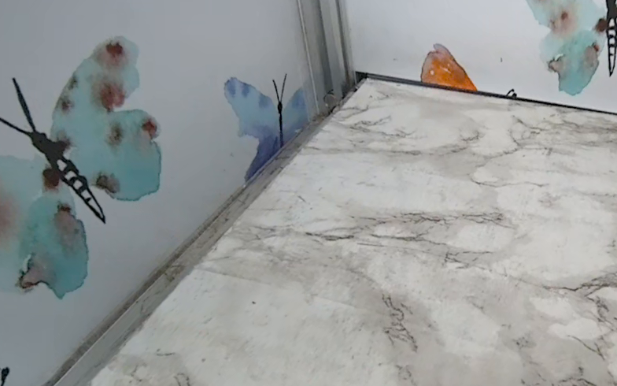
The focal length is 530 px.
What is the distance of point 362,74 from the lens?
55.3 centimetres

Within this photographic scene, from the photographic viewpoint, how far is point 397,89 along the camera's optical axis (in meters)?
0.492

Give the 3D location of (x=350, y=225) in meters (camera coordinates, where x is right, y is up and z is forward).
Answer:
(0.028, -0.020, 0.345)

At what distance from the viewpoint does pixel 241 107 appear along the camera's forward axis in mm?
486

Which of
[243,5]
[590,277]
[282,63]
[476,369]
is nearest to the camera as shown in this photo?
[476,369]

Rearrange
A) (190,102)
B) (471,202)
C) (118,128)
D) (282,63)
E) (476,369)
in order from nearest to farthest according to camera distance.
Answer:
(476,369)
(471,202)
(118,128)
(190,102)
(282,63)

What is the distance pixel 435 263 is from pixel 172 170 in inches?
8.50

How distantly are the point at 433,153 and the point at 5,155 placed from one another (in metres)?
0.247

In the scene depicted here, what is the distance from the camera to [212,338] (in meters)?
0.293

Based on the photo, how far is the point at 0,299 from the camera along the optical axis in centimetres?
35.0

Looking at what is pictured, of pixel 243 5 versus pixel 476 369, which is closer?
pixel 476 369

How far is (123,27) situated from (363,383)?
0.266 metres

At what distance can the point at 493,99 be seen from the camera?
45.1 cm

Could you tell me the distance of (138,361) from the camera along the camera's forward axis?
0.954 feet

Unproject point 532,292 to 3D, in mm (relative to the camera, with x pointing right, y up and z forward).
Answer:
(121, -51, 269)

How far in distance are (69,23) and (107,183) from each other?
0.089m

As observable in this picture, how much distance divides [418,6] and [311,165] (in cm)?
18.9

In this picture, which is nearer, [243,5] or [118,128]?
[118,128]

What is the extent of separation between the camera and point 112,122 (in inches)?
15.69

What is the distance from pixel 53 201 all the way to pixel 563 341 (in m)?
0.299

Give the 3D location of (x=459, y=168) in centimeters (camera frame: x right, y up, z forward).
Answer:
(10.9, 1.8, 37.6)

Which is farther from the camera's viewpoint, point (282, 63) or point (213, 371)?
point (282, 63)

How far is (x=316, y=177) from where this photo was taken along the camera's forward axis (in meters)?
0.395
